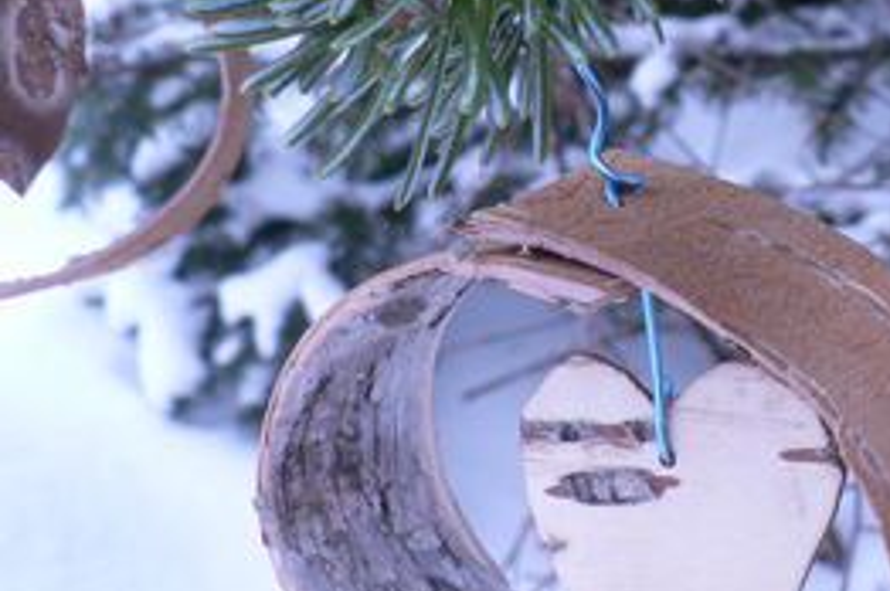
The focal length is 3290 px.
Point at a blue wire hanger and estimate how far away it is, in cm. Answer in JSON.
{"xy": [650, 300], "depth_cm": 44.2}
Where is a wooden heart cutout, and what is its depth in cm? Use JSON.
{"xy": [681, 528], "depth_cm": 45.5}
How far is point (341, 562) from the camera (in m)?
0.48
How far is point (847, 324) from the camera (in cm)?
42.9
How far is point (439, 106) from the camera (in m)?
0.39
